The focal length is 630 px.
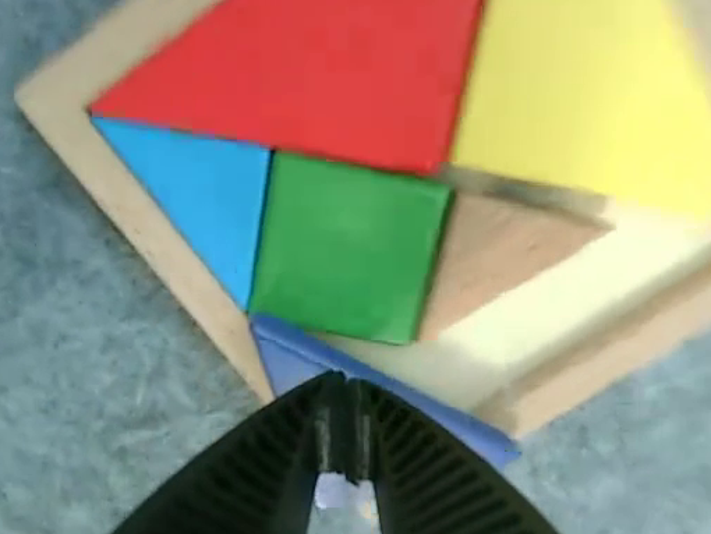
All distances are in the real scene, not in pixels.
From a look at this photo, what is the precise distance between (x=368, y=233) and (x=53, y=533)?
0.363 feet

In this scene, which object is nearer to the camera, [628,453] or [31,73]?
[31,73]

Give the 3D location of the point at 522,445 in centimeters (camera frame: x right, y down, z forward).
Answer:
(4.1, 4.4, 15.3)

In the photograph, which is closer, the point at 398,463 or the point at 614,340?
the point at 398,463

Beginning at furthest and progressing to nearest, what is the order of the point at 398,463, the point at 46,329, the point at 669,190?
the point at 46,329 > the point at 669,190 > the point at 398,463

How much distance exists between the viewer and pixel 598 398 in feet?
0.488

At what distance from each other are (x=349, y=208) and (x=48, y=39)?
0.066 m

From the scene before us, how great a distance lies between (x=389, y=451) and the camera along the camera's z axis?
104 mm

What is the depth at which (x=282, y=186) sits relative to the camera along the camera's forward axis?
0.405 ft

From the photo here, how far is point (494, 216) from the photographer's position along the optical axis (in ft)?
0.411

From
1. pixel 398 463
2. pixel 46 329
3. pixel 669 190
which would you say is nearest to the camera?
pixel 398 463

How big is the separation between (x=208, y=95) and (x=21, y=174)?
0.046 metres

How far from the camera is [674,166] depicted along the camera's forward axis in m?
0.122

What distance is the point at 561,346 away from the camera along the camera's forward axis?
5.59 inches

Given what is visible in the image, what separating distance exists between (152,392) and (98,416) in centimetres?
1.4

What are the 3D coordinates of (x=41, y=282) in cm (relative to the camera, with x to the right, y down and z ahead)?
(-6.8, 0.3, 14.0)

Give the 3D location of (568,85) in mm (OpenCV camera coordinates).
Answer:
(40, -34, 117)

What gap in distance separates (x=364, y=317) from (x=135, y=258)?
51 mm

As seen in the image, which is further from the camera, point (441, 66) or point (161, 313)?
point (161, 313)

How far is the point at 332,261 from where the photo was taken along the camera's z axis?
128mm

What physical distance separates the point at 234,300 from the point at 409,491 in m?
0.057

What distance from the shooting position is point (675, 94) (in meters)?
0.118

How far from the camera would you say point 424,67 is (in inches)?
4.57
